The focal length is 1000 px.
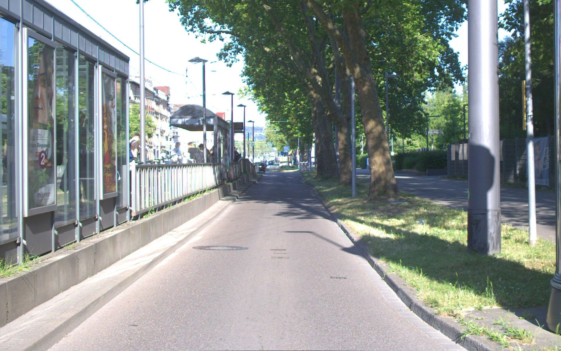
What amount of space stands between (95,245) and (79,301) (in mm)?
2382

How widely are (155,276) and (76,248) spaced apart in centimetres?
202

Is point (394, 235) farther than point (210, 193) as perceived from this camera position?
No

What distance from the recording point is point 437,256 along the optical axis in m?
16.0

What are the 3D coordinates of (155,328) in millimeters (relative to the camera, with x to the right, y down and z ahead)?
(-1147, 1443, 9297)

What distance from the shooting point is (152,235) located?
17.2 metres

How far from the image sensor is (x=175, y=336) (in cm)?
894

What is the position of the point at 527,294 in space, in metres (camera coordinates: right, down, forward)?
(2.69, 1.32, 10.81)

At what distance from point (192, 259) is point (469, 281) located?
5.24m

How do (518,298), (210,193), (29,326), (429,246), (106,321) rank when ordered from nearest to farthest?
(29,326)
(106,321)
(518,298)
(429,246)
(210,193)

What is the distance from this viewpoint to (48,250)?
1076 cm

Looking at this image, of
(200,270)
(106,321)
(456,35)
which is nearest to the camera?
(106,321)

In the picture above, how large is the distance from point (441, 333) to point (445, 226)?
12.3 m

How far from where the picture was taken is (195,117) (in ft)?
127

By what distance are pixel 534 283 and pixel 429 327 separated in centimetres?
297

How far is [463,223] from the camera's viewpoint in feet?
70.5

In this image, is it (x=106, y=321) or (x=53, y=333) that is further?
(x=106, y=321)

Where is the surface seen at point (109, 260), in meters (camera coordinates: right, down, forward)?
(-2.20, 1.14, 13.00)

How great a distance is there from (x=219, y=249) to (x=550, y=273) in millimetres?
7022

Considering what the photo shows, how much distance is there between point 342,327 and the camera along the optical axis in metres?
9.70

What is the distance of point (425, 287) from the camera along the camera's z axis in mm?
12046

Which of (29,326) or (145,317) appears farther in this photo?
(145,317)

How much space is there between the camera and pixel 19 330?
27.5 feet
